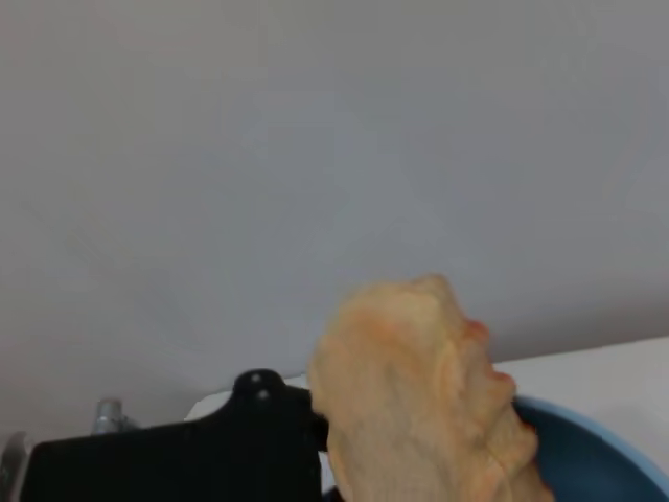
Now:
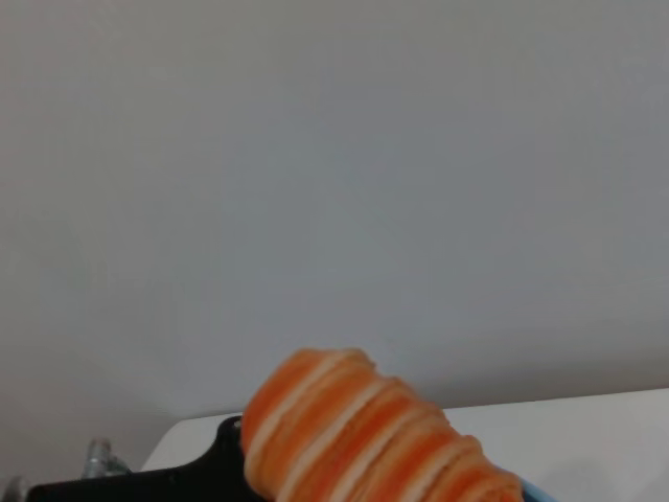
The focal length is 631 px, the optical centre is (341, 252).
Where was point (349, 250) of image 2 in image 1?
[373, 201]
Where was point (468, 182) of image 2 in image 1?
[502, 115]
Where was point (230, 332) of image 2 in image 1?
[251, 297]
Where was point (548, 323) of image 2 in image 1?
[589, 271]
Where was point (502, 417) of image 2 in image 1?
[541, 373]
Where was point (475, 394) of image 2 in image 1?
[510, 352]
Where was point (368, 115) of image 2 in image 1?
[390, 44]
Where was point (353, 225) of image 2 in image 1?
[377, 172]
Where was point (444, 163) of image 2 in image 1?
[475, 95]
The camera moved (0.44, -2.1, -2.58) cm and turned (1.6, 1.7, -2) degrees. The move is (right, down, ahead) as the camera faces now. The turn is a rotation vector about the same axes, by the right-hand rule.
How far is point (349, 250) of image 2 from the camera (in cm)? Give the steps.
Match in image 1: (373, 201)
Lens distortion: small
Without the rotation = (373, 201) rotated by (-1.6, -1.7, 2) degrees = (356, 220)
Shift in y = 220 − 250 = -30 px
Pixels from centre = 220 − 252 = -32 px
Depth = (focal length × move down − pixels from centre × move ahead) / shift = (631 × (-2.1) − (-32) × (-2.58)) / (-30) = (-1325.1 − 82.56) / (-30) = -1407.66 / (-30) = 46.9 cm
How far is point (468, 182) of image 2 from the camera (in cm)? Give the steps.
Match in image 1: (502, 115)
Lens distortion: small
Without the rotation = (502, 115) rotated by (-1.6, -1.7, 2) degrees = (486, 140)
Shift in y = 140 − 182 = -42 px
Pixels from centre = 140 − 252 = -112 px
Depth = (focal length × move down − pixels from centre × move ahead) / shift = (631 × (-2.1) − (-112) × (-2.58)) / (-42) = (-1325.1 − 288.96) / (-42) = -1614.06 / (-42) = 38.4 cm
